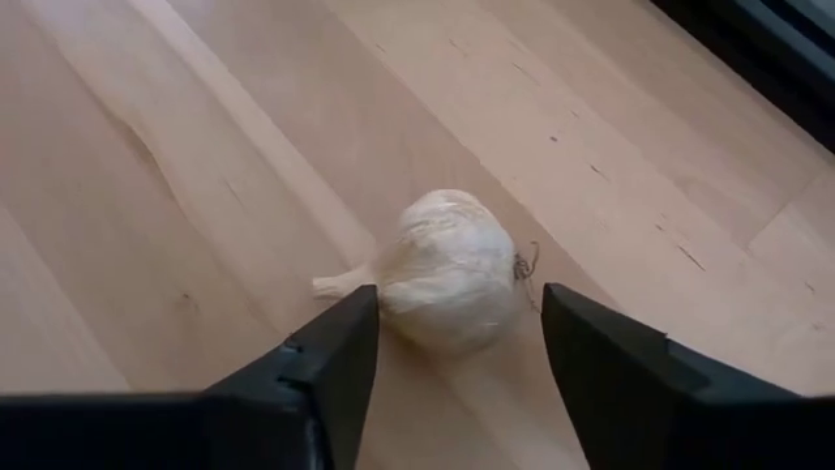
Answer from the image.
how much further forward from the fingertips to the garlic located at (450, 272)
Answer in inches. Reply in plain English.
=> Measured along the approach axis, the fingertips are short of the garlic located at (450, 272) by 0.6 inches.
